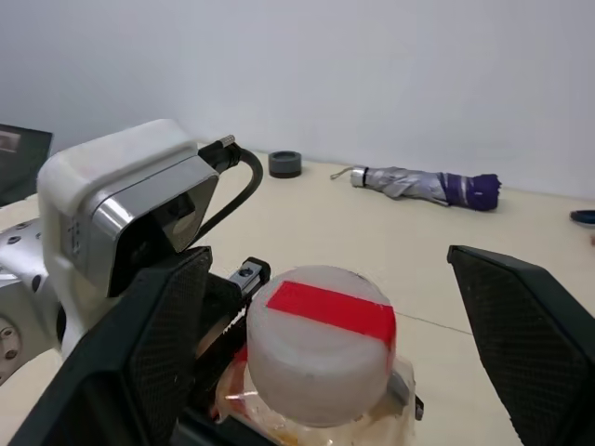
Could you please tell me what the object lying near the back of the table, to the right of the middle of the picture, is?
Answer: It is a folded umbrella in silver and purple.
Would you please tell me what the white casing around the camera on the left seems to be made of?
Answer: The white casing seems to be made of plastic.
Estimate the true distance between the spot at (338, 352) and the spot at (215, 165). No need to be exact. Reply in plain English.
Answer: Straight line: 9 cm.
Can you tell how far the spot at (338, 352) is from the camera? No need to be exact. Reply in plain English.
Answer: Close to 9 cm.
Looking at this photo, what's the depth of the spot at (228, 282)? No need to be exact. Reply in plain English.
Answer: I'd estimate 17 cm.
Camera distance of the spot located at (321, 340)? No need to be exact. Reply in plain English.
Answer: It's 10 cm away.
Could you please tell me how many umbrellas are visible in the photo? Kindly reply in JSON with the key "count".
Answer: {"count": 1}
